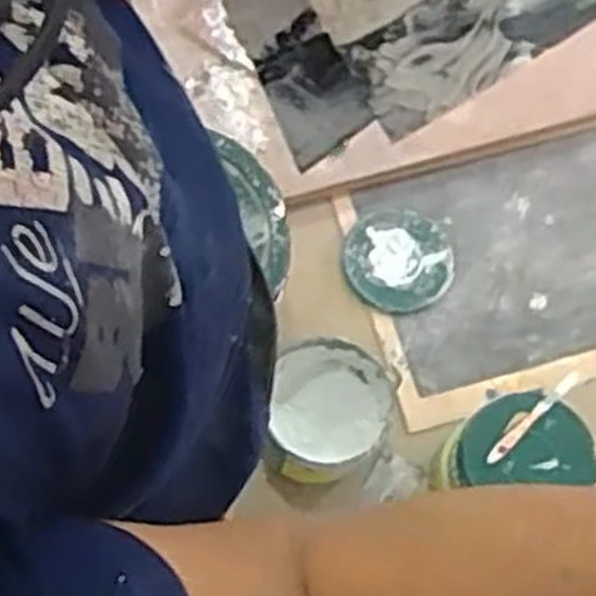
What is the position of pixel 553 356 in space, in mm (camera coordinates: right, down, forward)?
(381, 92, 1485)

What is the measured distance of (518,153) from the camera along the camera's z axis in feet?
5.227

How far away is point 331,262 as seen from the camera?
5.004 feet

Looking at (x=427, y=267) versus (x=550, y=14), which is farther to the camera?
(x=427, y=267)

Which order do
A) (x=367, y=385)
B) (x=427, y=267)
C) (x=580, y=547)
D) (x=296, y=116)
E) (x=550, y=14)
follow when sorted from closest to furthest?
(x=580, y=547), (x=550, y=14), (x=296, y=116), (x=367, y=385), (x=427, y=267)

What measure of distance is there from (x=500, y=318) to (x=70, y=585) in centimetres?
129.0

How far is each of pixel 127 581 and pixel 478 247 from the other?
4.448 ft

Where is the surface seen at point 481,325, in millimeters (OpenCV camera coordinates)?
(274, 45, 1491)

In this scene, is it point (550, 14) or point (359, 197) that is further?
point (359, 197)

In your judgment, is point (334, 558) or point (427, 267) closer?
point (334, 558)

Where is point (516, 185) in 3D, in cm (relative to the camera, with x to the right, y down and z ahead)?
(34.1, -17.3, 159.3)

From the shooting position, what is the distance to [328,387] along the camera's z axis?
1342 mm

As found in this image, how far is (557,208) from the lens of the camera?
1.585m

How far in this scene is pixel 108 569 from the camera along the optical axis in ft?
0.900

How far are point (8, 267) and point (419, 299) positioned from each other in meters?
1.284

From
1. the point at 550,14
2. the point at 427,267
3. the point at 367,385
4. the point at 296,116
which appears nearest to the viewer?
the point at 550,14

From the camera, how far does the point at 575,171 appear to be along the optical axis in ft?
5.196

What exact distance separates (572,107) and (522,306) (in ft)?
1.041

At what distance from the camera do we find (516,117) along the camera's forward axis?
152.6 cm

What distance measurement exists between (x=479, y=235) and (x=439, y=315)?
17.1 cm

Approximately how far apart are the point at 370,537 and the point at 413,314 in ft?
3.815

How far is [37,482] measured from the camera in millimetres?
258

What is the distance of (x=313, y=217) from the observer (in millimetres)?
1538
